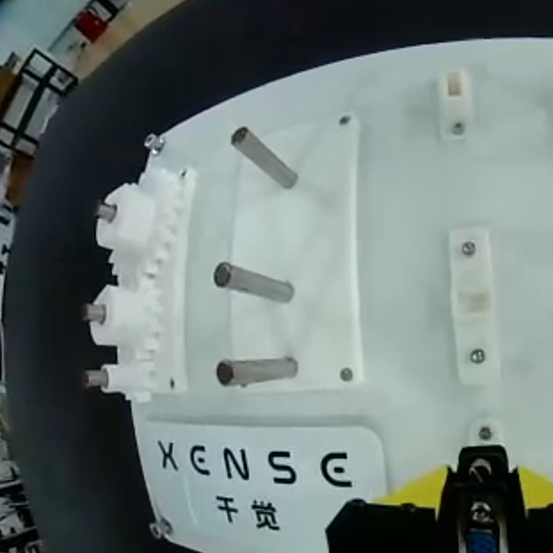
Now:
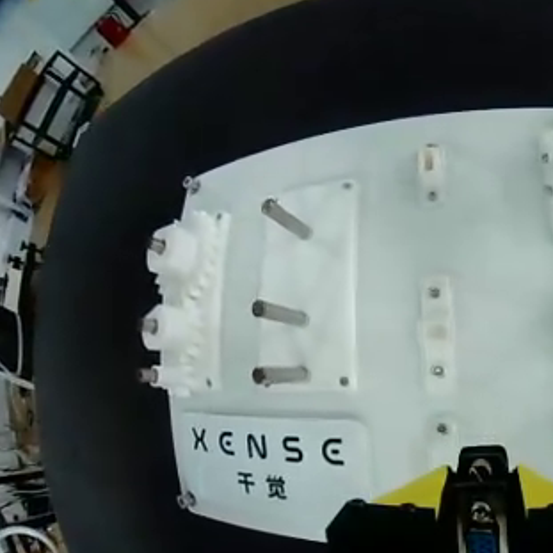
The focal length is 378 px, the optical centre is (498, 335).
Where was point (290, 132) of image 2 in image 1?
[272, 73]
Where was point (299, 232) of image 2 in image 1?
[281, 177]
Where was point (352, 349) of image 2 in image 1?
[357, 330]
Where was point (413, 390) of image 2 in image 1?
[442, 383]
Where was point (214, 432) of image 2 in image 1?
[184, 447]
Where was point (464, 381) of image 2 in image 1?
[510, 367]
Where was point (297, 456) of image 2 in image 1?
[289, 476]
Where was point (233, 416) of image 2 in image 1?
[206, 426]
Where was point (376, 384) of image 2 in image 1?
[390, 378]
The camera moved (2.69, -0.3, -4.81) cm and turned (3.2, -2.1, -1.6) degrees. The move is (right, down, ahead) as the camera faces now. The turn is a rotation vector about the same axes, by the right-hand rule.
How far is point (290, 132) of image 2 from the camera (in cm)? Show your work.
Same point in image 1: (272, 73)
Lens distortion: too large to triangulate
Estimated depth ≈ 21.2 cm
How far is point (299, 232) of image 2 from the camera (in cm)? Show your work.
Same point in image 1: (281, 177)
Lens distortion: too large to triangulate
Estimated depth ≈ 18.0 cm
